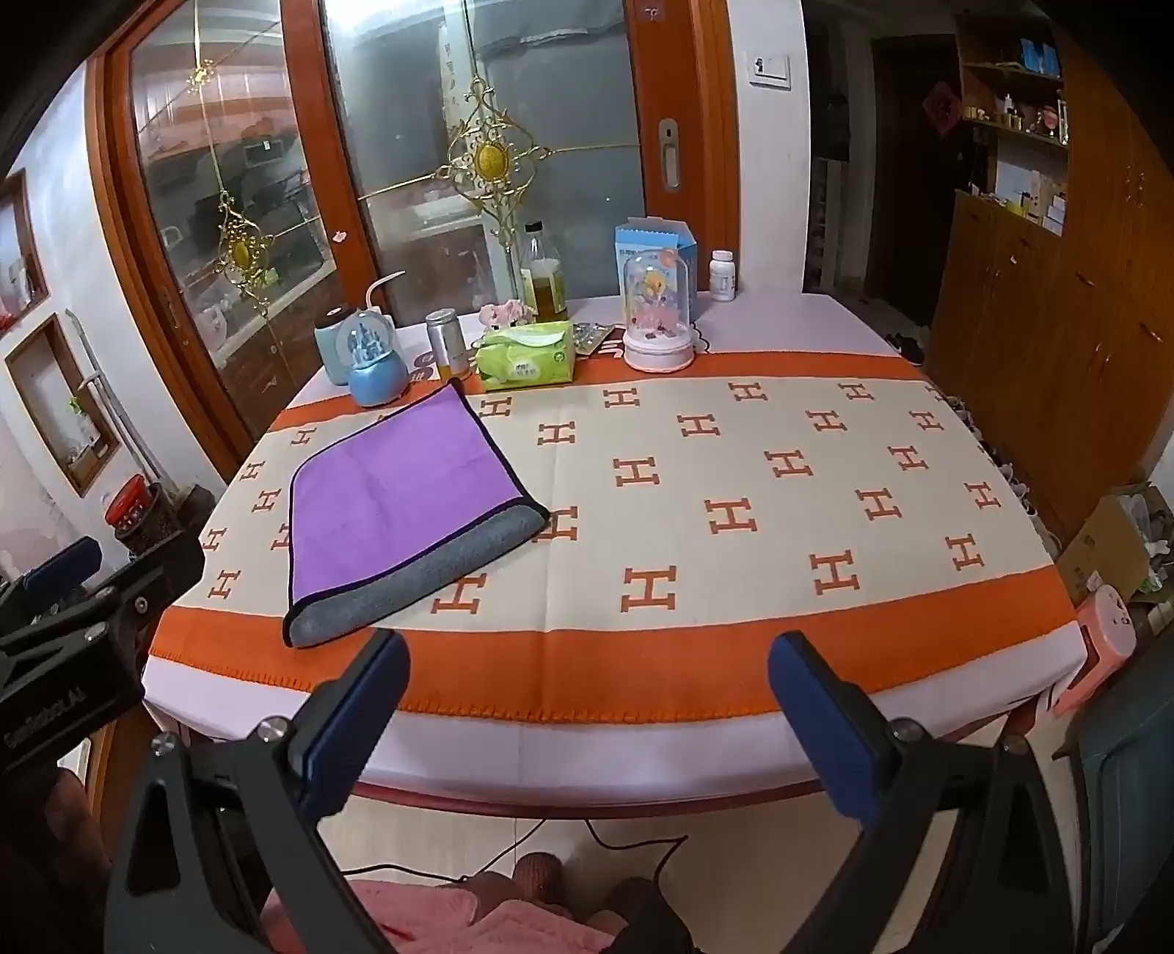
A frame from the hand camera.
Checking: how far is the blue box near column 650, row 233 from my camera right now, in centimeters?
62.4 centimeters

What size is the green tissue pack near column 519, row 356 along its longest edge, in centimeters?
14.2 centimeters

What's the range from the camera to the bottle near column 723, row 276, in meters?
0.778 meters

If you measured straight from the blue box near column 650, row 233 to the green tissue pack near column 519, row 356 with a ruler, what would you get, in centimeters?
30.2 centimeters

